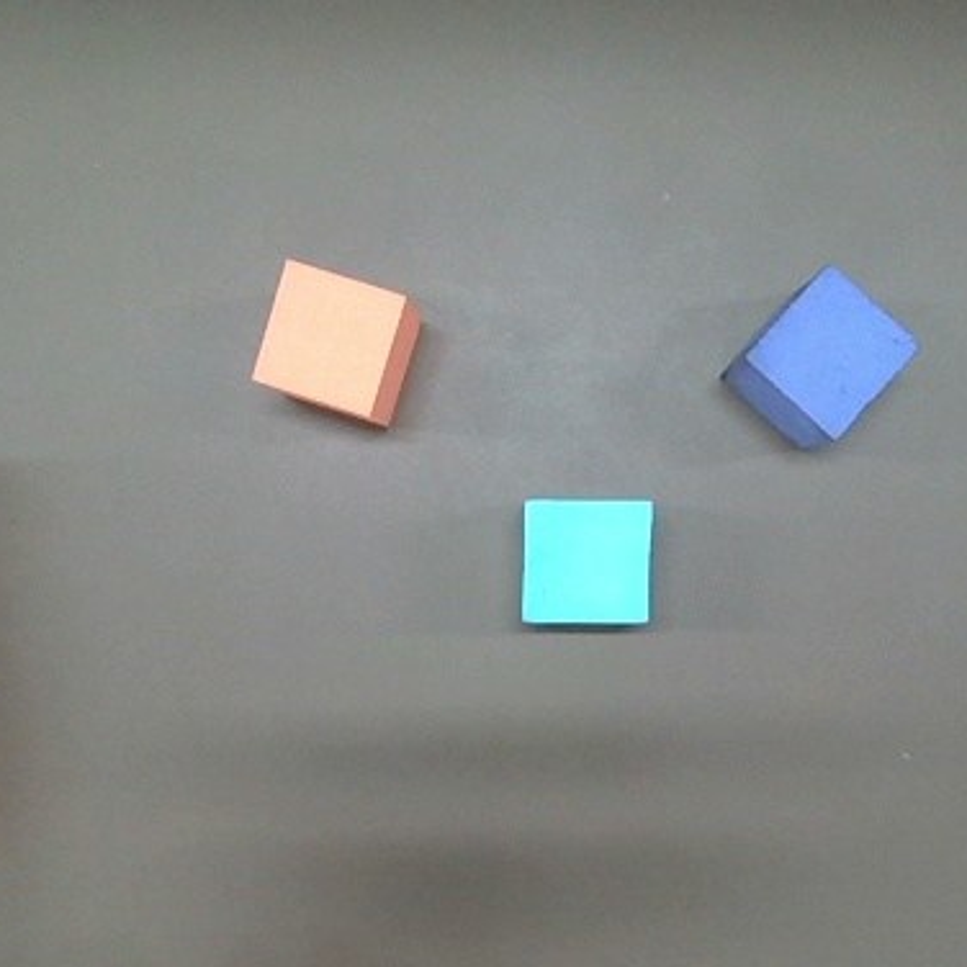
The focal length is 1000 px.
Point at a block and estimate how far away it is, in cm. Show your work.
Position in the image: (831, 348)
Edges: (767, 421), (873, 305)
Size in the image = sqrt((873 - 767)^2 + (421 - 305)^2) = 157 px
True size: about 7.3 cm
Distance = focal length * true size / size in the image = 1000 * 7.3 / 157 = 46.5 cm
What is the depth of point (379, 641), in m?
0.55
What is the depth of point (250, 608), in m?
0.55
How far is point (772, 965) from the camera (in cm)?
55.6
